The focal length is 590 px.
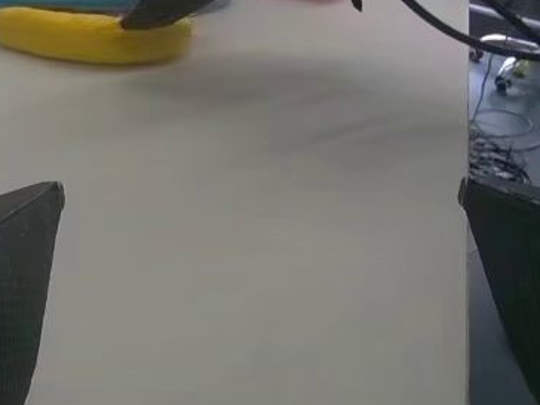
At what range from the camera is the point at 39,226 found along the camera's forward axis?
8.8 cm

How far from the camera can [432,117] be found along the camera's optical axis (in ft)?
1.33

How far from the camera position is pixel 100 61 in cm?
38.7

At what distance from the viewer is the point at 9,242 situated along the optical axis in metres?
0.07

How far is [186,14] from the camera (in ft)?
1.21

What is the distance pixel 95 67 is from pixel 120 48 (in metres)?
0.03

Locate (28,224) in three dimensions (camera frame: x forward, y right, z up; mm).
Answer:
(83, -35, -3)

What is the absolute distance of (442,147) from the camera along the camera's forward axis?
37.2 centimetres

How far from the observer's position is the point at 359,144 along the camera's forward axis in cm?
35.8

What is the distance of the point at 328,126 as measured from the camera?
0.37 m

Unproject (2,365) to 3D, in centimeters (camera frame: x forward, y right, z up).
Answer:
(6.9, -3.3, -2.0)

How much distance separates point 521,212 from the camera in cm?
8.9

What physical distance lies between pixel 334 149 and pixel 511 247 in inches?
10.18

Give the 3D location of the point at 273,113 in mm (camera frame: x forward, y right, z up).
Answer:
(372, 2, 57)
